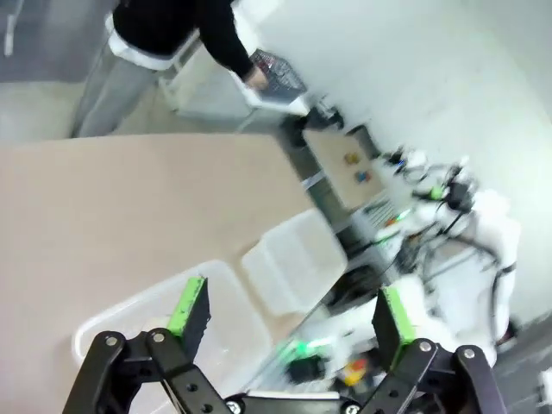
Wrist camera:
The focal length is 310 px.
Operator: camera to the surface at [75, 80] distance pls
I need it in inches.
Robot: 57.7 inches.
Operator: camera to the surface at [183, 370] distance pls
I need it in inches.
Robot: 3.2 inches.
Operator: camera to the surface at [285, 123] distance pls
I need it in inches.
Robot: 118.1 inches.
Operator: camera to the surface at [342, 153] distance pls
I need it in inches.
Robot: 79.7 inches.
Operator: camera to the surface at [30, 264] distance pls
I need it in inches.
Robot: 15.1 inches.
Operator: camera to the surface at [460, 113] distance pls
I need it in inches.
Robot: 103.7 inches.
